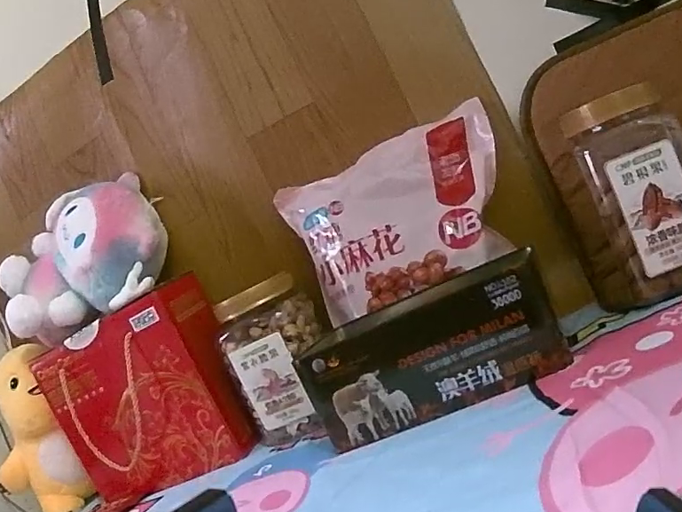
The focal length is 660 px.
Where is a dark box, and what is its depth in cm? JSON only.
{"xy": [467, 341], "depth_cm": 48.6}
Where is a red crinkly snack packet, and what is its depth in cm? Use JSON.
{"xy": [394, 224], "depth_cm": 63.5}
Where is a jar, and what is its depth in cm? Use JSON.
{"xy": [635, 161], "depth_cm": 48.8}
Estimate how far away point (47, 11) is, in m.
0.680
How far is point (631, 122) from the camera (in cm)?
48.3
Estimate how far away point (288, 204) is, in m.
0.685
